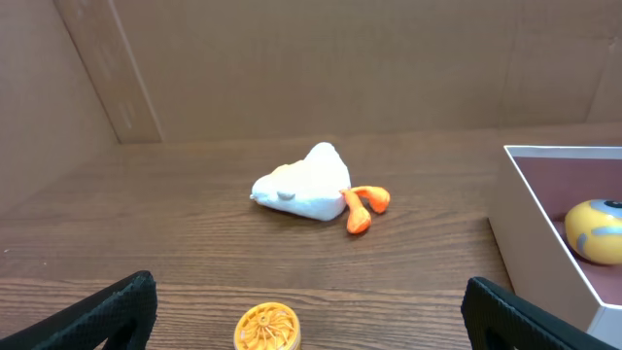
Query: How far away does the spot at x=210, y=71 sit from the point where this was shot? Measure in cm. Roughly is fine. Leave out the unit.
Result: 58
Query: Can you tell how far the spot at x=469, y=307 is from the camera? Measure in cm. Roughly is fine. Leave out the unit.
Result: 9
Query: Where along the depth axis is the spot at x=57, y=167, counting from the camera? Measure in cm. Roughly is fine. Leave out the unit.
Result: 56
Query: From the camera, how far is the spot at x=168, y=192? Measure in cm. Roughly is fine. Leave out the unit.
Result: 49
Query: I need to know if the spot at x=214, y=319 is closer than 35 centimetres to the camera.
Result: yes
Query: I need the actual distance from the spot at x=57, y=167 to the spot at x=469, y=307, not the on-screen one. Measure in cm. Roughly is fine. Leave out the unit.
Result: 69
